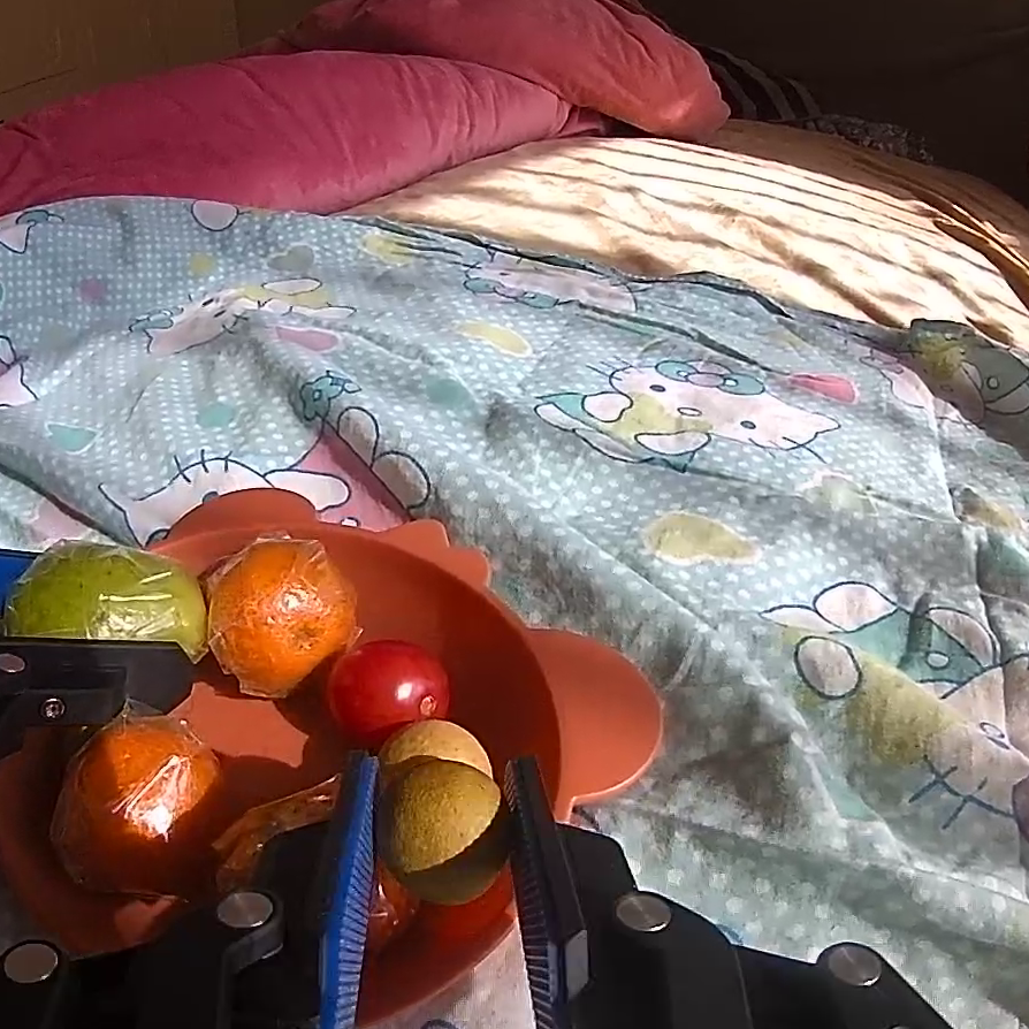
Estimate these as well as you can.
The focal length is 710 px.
Input: If the image were mistakenly rotated a full 360 degrees, which side of centre would the orange at pixel (279, 604) land on, left or right?
Output: left
Input: Suppose the camera were aimed squarely at the orange at pixel (279, 604). Which way, left or right, should it pan to center the green fruit at pixel (81, 588)?
Output: left
Input: Suppose you stand behind the camera facing the same way. Which shoulder, left or right, is the green fruit at pixel (81, 588) farther from?
Output: right
